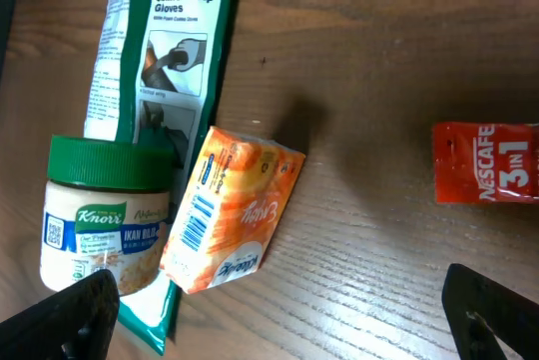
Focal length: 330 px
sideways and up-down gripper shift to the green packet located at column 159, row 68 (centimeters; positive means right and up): [-7.8, 4.8]
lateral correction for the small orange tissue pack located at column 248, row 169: left
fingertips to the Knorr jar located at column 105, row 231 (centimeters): 11.4
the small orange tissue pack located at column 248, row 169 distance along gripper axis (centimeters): 5.4
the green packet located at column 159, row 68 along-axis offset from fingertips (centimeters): 15.4
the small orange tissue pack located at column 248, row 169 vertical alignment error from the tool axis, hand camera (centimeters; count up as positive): 1.8
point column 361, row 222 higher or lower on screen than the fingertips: higher
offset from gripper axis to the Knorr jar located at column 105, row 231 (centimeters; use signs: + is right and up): [-8.8, -2.4]
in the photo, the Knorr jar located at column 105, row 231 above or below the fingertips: above
